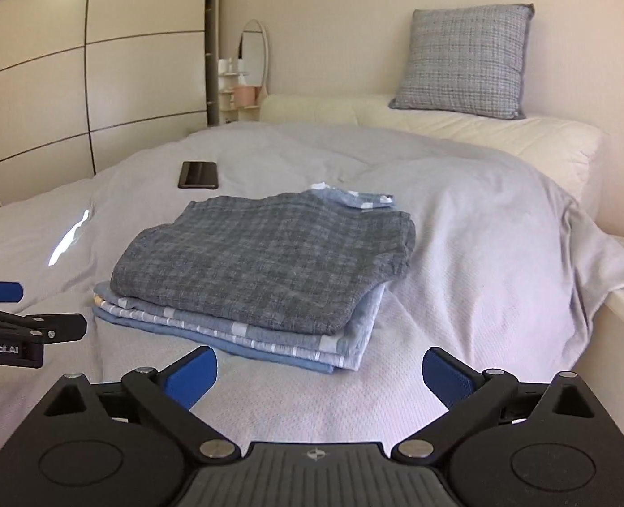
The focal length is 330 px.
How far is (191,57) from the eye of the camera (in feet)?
6.55

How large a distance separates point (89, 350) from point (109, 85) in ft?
7.38

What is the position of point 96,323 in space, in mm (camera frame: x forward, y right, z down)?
(314, -244, 74)

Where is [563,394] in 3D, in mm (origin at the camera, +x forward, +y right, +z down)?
(67, 70, 38)

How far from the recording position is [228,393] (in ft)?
0.70

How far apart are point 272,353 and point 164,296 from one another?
115 mm

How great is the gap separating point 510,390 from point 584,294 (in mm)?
480

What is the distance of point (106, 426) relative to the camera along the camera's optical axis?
55 mm

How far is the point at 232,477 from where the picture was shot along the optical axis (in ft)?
0.15

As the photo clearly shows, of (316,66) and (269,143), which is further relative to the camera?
(316,66)

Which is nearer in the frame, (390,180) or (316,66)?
(390,180)

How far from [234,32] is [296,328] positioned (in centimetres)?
238.7

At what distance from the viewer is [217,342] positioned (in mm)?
262

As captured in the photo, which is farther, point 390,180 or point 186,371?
point 390,180

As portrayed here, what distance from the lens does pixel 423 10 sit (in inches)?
32.69

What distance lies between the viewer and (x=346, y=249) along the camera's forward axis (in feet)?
1.08

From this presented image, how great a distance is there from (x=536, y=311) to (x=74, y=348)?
0.52 meters

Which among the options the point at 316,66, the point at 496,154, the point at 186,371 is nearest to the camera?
the point at 186,371

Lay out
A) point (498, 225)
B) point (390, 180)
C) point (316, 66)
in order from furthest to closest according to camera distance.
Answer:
point (316, 66) > point (390, 180) > point (498, 225)

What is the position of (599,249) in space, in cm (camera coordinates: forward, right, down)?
(39.4, 46.6, -1.8)

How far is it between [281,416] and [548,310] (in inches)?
14.43

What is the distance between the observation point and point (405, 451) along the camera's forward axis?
5.3 centimetres

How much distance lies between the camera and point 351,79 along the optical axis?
1.24m
